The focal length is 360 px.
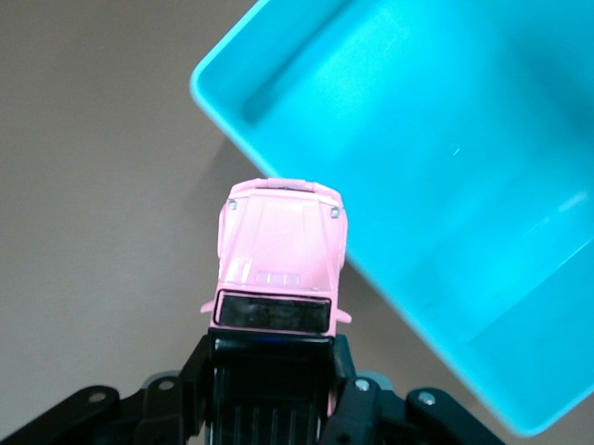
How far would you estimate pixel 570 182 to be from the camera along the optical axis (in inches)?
12.15

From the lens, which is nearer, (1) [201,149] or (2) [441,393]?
(2) [441,393]

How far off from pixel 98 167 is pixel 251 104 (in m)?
0.141

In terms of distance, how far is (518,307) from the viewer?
32.6cm

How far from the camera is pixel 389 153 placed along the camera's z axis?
303 mm

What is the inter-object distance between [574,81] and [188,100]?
29.6cm

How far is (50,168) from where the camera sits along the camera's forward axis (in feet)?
0.987

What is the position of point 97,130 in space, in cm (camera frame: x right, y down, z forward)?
(-16.7, -7.8, 29.7)

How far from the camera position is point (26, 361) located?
13.05 inches

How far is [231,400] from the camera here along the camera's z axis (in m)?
0.127

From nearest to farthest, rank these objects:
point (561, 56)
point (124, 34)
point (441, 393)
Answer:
point (441, 393) < point (561, 56) < point (124, 34)

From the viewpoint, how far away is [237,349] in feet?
0.414

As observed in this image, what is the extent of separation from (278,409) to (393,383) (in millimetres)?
253

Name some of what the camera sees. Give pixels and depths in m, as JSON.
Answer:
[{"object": "pink jeep toy", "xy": [278, 255], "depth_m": 0.133}, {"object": "turquoise bin", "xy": [445, 158], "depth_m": 0.305}]

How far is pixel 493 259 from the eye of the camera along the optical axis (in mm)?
323

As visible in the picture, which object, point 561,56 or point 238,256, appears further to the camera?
point 561,56

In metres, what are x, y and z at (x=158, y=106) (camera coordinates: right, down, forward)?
(-0.116, -0.097, 0.294)

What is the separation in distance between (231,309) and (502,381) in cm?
26.0
